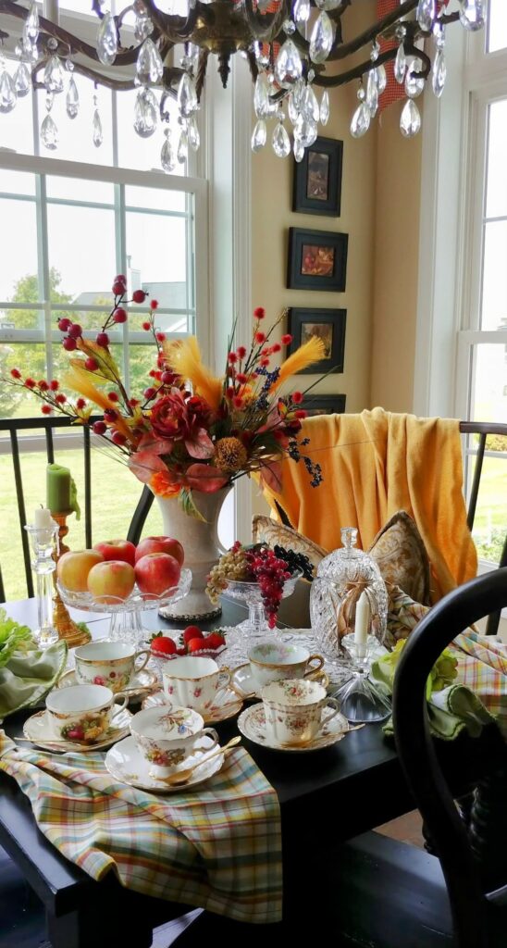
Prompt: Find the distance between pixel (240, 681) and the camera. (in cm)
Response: 210.0

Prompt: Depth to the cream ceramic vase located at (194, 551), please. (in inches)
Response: 97.4

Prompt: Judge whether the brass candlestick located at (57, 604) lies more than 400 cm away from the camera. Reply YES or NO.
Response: NO

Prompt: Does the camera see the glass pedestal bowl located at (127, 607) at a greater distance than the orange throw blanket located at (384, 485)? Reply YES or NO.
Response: NO

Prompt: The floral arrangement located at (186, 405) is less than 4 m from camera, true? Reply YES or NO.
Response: YES

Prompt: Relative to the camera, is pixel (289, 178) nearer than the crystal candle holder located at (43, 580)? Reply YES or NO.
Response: NO

